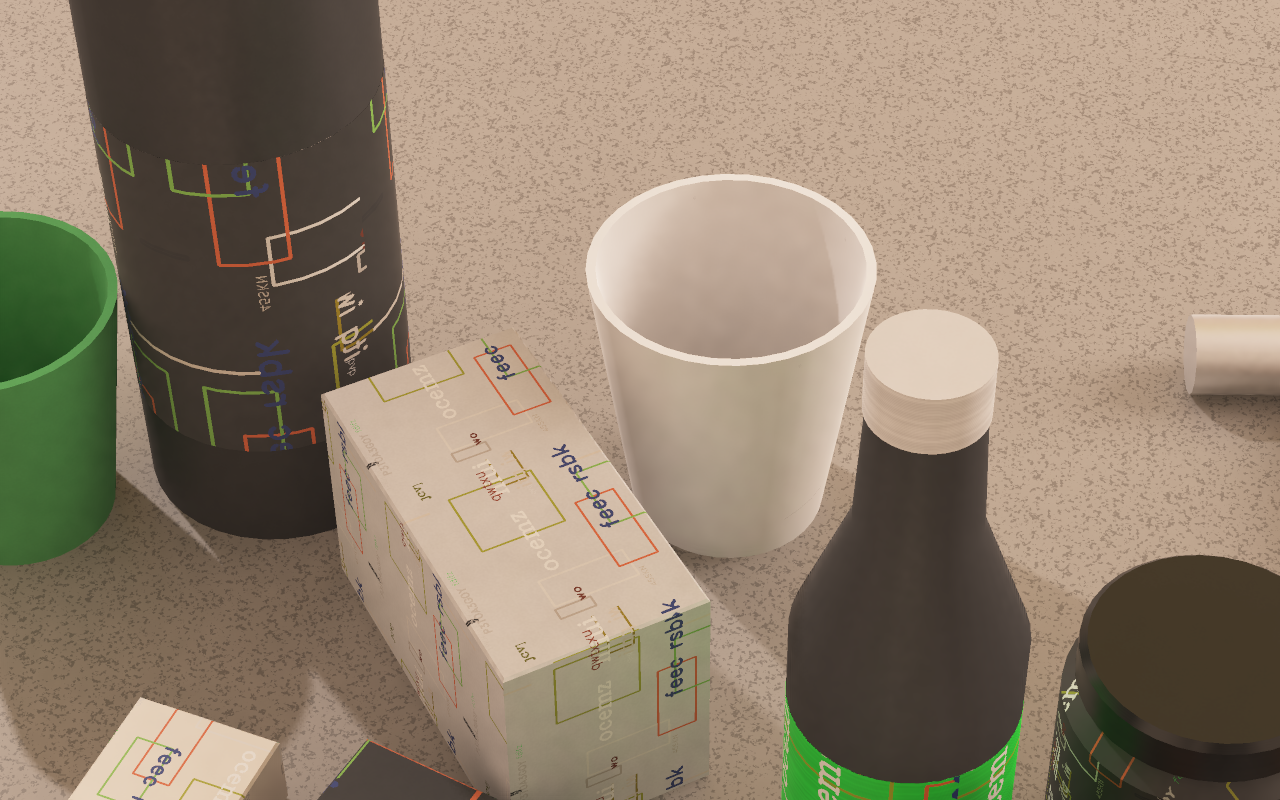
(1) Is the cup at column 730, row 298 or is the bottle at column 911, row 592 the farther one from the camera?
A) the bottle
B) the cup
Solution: B
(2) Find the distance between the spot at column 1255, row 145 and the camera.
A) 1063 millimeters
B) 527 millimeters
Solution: A
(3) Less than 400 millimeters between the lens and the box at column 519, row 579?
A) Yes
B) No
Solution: B
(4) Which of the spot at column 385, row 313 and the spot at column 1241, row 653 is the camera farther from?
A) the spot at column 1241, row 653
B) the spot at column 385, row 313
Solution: B
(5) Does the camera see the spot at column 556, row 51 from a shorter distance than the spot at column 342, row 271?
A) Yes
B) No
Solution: B
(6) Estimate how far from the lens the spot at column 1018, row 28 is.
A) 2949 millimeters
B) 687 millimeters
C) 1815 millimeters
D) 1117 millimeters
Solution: D
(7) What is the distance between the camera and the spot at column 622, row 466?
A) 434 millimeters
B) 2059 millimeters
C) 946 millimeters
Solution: C
